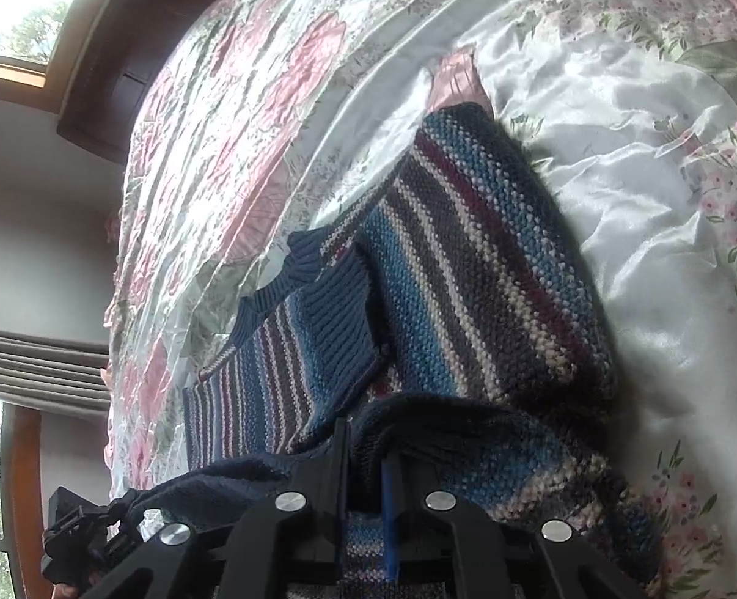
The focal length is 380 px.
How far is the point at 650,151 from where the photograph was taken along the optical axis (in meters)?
0.12

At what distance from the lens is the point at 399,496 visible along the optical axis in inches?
2.96

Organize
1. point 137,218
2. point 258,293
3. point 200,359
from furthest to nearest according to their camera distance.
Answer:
point 137,218 > point 200,359 > point 258,293

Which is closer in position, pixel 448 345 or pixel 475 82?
pixel 448 345

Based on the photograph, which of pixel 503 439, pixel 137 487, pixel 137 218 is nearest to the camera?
pixel 503 439

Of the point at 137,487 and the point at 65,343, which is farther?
the point at 65,343

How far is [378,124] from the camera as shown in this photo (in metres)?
0.29

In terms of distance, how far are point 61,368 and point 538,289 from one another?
1669mm

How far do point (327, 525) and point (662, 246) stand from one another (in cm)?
15.8

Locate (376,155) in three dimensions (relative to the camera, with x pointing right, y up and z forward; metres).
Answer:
(0.007, 0.118, 0.291)

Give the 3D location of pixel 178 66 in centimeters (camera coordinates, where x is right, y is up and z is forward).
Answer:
(-62.4, 79.8, 95.9)

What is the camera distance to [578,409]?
124 mm

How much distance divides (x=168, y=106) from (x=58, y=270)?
110.2 cm

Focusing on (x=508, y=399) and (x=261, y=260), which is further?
(x=261, y=260)

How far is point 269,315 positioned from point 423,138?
0.25 m

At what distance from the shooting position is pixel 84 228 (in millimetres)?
1642

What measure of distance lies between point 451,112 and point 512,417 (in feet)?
0.55

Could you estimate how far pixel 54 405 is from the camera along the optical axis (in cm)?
104.4

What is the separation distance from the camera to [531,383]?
12.6 cm

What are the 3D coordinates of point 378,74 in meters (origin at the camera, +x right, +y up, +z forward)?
(0.010, 0.203, 0.293)

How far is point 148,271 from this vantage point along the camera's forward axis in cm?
82.8

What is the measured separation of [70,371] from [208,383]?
1229 millimetres

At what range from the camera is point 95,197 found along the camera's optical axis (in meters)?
1.62
